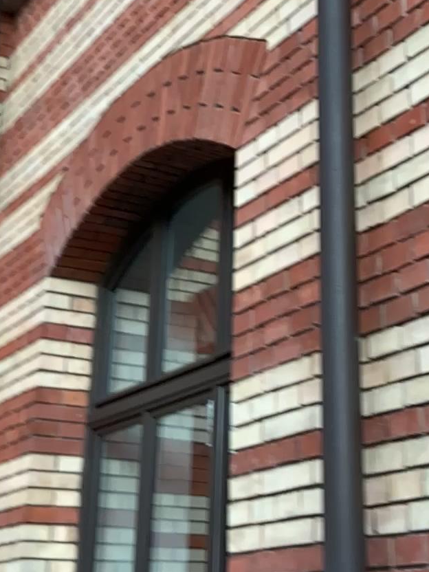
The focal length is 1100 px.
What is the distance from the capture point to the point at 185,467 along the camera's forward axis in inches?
163

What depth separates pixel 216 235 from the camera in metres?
4.05

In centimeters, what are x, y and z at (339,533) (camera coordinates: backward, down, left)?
(-249, 55, -28)

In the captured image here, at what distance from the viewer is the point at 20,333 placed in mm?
5000

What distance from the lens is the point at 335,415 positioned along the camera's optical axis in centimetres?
259

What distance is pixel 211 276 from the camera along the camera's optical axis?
4038mm

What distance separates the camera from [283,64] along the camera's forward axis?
11.1 feet

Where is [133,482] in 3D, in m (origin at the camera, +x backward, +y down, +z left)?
(-4.89, 0.84, 0.34)

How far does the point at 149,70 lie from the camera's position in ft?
14.0

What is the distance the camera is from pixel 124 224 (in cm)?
492

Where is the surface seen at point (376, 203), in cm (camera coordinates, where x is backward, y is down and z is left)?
(-279, -21, -41)

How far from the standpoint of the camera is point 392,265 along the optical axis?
8.84 feet
